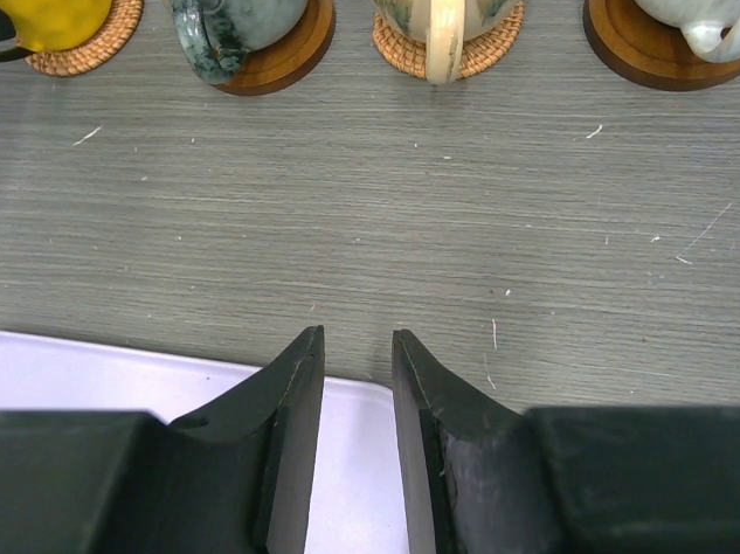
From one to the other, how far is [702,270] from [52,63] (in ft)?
1.49

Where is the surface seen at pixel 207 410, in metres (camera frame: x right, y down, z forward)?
(-0.029, 0.024, 0.081)

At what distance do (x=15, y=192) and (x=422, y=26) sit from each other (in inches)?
11.88

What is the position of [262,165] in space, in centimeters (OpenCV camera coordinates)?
(-7.1, -7.3, 30.1)

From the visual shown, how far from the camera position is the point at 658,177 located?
26.4 cm

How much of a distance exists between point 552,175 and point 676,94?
89 millimetres

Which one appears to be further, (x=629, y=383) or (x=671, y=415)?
(x=629, y=383)

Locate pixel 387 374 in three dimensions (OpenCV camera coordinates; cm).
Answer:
(1.0, 5.5, 25.8)

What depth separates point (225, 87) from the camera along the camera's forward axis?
0.31 metres

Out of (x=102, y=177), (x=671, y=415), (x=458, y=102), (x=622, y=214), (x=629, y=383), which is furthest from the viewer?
(x=102, y=177)

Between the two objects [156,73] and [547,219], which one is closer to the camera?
[547,219]

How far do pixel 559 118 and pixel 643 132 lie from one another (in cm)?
4.8

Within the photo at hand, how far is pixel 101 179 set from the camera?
315mm

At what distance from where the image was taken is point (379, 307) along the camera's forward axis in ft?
0.88

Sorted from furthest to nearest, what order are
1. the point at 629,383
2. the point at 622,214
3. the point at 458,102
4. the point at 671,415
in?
the point at 458,102 > the point at 622,214 > the point at 629,383 > the point at 671,415

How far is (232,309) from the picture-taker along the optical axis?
0.28m

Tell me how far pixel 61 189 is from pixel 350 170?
0.678ft

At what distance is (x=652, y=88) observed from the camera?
0.907 ft

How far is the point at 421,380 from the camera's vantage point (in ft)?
0.32

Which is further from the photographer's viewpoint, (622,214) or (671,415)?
(622,214)

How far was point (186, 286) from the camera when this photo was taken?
28.7 centimetres

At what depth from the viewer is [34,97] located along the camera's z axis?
341 mm

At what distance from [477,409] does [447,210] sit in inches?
8.14
